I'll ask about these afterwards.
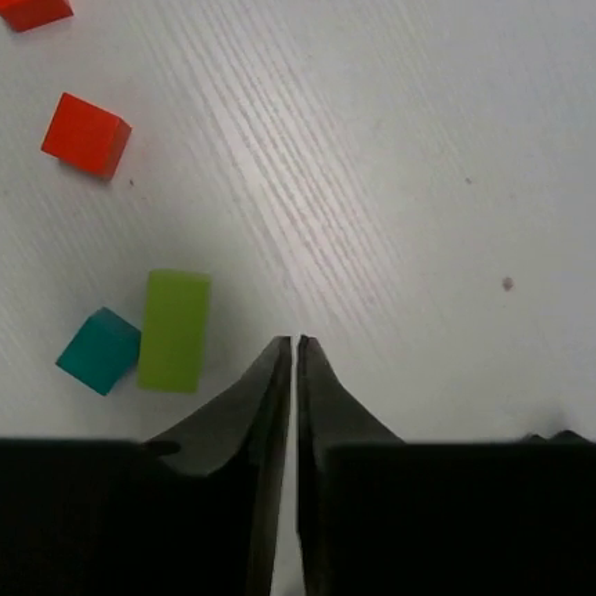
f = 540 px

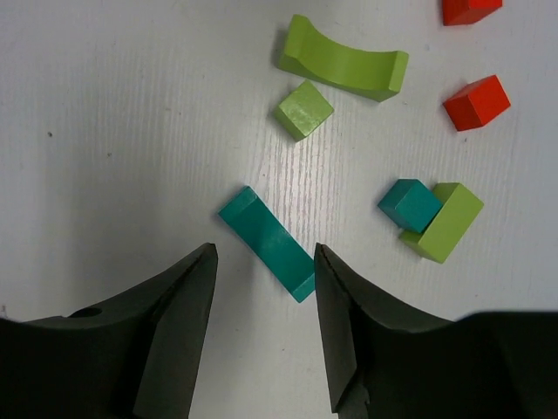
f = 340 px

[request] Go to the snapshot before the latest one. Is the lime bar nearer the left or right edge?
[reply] left
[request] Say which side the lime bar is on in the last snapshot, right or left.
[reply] right
